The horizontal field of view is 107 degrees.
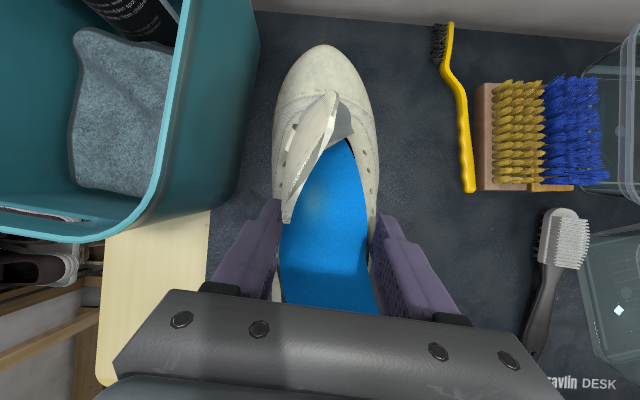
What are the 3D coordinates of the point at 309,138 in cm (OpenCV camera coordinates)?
(-0.4, -2.2, 8.4)

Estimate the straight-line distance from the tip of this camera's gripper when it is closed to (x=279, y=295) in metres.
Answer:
0.069

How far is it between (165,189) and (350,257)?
0.111m

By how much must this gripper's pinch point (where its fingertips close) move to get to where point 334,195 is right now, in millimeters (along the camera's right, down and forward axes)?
(4, -20, 12)

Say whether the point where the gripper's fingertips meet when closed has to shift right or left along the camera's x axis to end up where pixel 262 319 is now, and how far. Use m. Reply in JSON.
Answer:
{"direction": "left", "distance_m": 0.020}

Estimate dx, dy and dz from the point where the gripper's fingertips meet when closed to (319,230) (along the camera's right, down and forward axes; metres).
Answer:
(-0.006, 0.003, 0.003)

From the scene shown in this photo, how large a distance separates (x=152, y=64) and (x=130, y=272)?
0.202m

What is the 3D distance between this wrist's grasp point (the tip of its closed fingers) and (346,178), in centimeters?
3.7

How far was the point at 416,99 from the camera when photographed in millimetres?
252

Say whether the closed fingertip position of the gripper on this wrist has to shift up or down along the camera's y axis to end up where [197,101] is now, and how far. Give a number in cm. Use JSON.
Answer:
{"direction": "up", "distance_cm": 7.1}

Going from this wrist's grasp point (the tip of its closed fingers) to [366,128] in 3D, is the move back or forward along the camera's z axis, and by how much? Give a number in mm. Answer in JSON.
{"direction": "forward", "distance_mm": 46}

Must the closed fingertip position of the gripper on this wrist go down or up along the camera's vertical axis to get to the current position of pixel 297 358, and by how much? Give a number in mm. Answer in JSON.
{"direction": "down", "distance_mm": 17}

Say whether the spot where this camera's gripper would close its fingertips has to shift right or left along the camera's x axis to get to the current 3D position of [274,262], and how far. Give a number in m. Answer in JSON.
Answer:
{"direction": "left", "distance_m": 0.030}

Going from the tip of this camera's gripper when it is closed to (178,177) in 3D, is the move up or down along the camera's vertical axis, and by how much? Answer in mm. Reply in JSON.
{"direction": "up", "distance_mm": 28}

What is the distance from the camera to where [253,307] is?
0.061m

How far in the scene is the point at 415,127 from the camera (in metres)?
0.252

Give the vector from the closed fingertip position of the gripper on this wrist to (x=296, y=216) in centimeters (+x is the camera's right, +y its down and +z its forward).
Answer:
(-2.3, -0.4, 2.4)

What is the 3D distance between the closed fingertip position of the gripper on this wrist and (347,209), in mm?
17

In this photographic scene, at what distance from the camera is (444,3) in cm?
23.7
